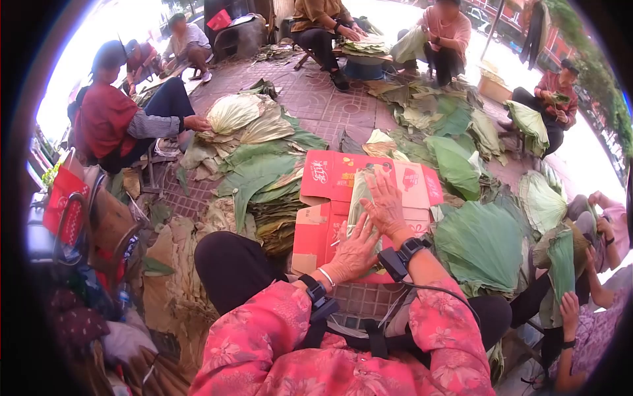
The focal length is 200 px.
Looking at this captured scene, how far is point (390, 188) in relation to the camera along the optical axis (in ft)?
1.55

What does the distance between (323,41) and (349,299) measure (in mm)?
1320

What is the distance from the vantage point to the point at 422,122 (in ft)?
3.33

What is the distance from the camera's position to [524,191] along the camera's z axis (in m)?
0.85

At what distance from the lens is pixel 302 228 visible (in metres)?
0.53

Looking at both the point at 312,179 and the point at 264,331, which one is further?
the point at 312,179

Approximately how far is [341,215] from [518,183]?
128.6 cm

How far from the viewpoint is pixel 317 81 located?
1.26 meters

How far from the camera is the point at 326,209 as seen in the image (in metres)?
0.55

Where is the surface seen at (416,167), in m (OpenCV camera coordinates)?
(0.281, -0.125, 0.649)

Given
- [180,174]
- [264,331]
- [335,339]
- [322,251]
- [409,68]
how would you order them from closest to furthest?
[264,331], [335,339], [322,251], [180,174], [409,68]

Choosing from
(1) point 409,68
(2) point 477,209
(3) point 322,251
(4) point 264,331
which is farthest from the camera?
(1) point 409,68

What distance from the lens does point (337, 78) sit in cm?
118.9

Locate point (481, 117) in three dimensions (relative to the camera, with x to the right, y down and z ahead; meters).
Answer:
(0.998, -0.592, 1.018)

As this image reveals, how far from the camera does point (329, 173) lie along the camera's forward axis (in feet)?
1.95

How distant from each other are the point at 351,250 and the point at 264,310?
0.22 metres

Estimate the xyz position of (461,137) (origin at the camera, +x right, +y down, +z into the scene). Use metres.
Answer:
(0.756, -0.399, 0.994)

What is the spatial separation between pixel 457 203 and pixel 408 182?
289 mm

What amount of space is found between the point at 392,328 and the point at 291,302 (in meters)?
0.45

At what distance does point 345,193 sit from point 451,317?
16.14 inches

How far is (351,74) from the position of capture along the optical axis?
1.38m

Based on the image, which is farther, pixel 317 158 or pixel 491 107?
pixel 491 107

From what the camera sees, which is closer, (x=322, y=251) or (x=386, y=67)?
(x=322, y=251)
